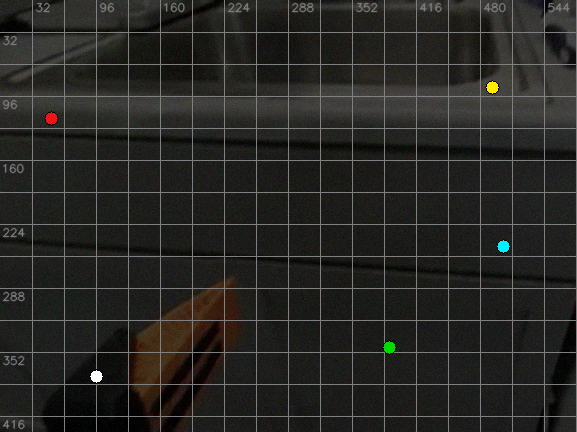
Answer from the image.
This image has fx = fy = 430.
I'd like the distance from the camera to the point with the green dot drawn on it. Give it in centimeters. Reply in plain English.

Relative to the camera, the point with the green dot drawn on it sits at a depth of 58.9 cm.

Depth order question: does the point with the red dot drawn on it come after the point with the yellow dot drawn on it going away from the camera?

Yes.

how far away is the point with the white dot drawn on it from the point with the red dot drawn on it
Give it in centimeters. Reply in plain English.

The segment joining the point with the red dot drawn on it and the point with the white dot drawn on it has a length of 47.4 cm.

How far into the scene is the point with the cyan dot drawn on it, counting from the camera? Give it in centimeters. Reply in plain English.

The distance from the camera to the point with the cyan dot drawn on it comes out to 43.5 cm.

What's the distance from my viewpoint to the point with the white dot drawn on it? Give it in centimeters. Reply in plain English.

Measured from the camera, the point with the white dot drawn on it is 13.5 cm away.

